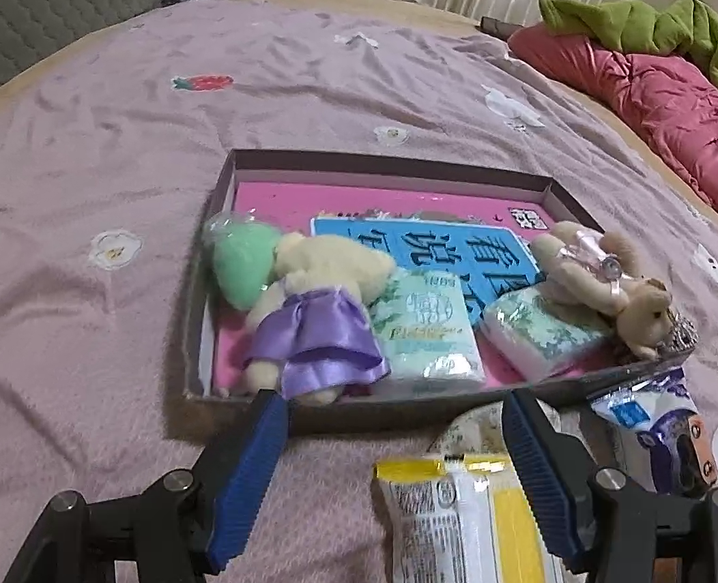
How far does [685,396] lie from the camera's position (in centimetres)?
18.5

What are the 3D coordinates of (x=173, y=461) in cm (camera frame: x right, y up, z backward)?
(-8.0, -7.1, -15.5)

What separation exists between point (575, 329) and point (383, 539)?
15.8 cm

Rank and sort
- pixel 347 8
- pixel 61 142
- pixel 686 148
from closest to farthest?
pixel 61 142 < pixel 686 148 < pixel 347 8

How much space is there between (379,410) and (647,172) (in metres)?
0.626

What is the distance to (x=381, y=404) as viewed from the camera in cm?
16.6

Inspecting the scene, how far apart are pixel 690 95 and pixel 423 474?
104.7 centimetres

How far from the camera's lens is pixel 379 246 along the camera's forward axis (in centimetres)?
29.3

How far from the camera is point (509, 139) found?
0.464 metres

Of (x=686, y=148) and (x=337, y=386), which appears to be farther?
(x=686, y=148)

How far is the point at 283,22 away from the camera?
26.82 inches

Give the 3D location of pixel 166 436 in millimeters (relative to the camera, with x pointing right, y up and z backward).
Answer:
(-87, -64, -165)

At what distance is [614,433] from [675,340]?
2.69 inches

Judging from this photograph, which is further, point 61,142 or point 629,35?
point 629,35

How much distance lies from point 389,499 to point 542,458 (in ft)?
0.330

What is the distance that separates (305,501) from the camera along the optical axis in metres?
0.160

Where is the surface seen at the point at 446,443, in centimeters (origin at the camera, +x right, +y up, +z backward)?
(3.8, -6.8, -17.5)

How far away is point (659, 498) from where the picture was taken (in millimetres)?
63

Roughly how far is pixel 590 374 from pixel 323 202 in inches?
8.98

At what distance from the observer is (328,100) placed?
0.450 m

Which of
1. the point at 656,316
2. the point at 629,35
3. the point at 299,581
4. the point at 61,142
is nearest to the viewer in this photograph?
the point at 299,581

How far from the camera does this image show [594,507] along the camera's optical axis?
0.066m

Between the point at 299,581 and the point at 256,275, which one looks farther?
the point at 256,275
